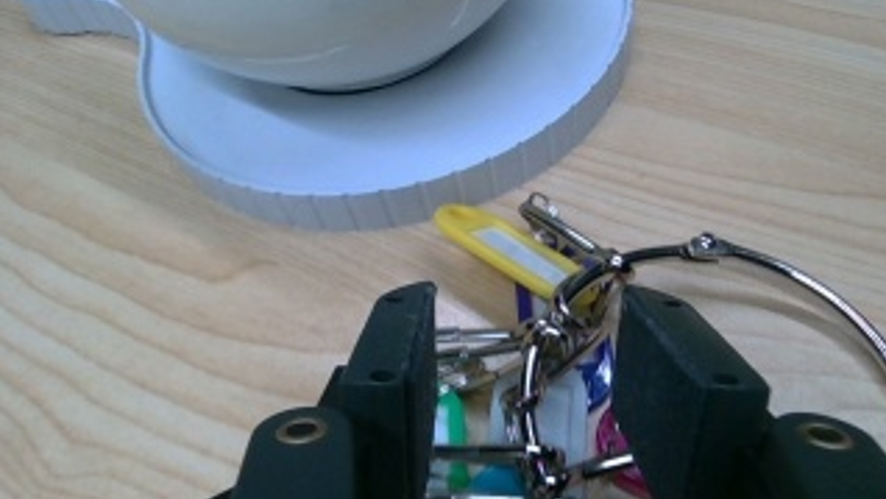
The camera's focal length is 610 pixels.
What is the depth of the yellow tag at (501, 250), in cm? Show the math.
Real span ≈ 1.2 cm
Endpoints: (492, 267), (515, 228)
Span in the image = √((515 − 492)² + (267 − 228)²) = 45 px
Depth = focal length × real span ÷ span in the image = 610 × 1.2 ÷ 45 = 16.3 cm
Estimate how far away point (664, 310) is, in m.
0.093
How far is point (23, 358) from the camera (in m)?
0.168
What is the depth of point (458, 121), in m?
0.175
